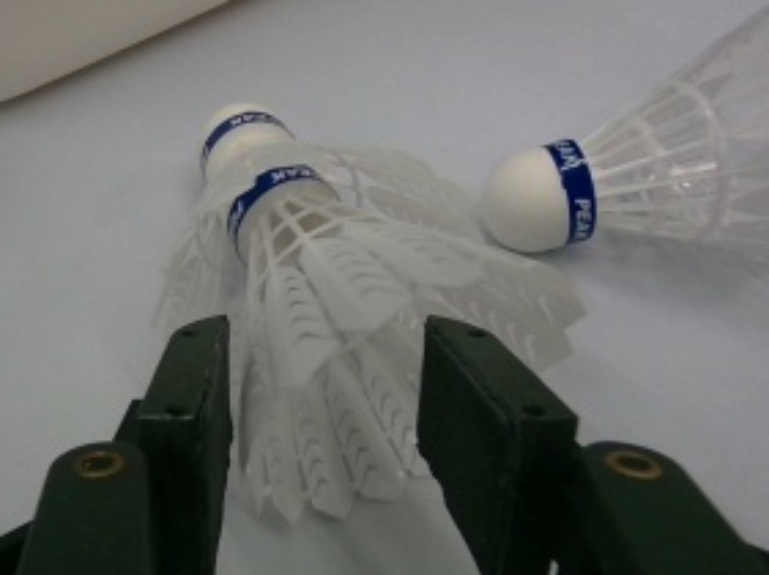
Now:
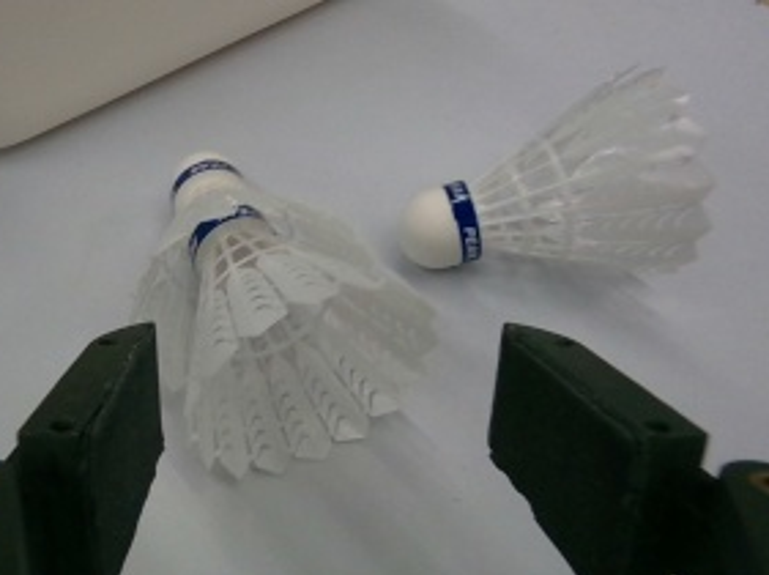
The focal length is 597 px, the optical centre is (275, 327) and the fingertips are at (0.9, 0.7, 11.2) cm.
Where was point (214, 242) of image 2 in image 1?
[267, 209]
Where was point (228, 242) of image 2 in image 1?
[287, 209]
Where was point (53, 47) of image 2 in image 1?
out of view
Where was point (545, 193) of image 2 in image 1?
[690, 151]
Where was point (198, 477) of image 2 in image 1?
[242, 521]
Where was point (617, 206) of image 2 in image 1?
out of view
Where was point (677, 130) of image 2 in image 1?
out of view
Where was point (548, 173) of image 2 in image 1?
[695, 126]
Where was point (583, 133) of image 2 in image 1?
[746, 70]
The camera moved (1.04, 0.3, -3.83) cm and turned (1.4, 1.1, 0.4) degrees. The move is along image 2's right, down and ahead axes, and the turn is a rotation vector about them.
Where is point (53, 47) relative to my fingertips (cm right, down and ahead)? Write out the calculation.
Match in image 1: out of view, so can't triangulate
Depth ~ 20.1 cm
Right of the camera = (x - centre x) * depth / focal length = (53 - 275) * 20.1 / 597 = -7.5 cm
Down from the camera = (y - centre y) * depth / focal length = (47 - 327) * 20.1 / 597 = -9.4 cm
From the fingertips = (right, down, depth) - fingertips = (-7.5, -9.4, 20.1) - (0.9, 0.7, 11.2) = (-8.4, -10.1, 8.9) cm
Between the fingers? no
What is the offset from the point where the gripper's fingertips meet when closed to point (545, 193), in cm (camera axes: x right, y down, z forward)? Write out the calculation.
Match in image 1: (690, 151)
Lens distortion: small
Without the rotation = (690, 151) rotated by (-1.4, -1.1, -0.4) degrees = (669, 166)
Parallax in x = 669 - 545 = 124 px
Pixels from centre = 669 - 275 = 394 px
Depth = (focal length * move right - pixels from centre * move ahead) / parallax = (597 * 1.04 - 394 * (-3.83)) / 124 = (620.88 - (-1509.02)) / 124 = 2129.9 / 124 = 17.2 cm
Right of the camera = (x - centre x) * depth / focal length = (545 - 275) * 17.2 / 597 = 7.8 cm
Down from the camera = (y - centre y) * depth / focal length = (193 - 327) * 17.2 / 597 = -3.9 cm
From the fingertips = (right, down, depth) - fingertips = (7.8, -3.9, 17.2) - (0.9, 0.7, 11.2) = (6.9, -4.6, 6.0) cm
Between the fingers? no
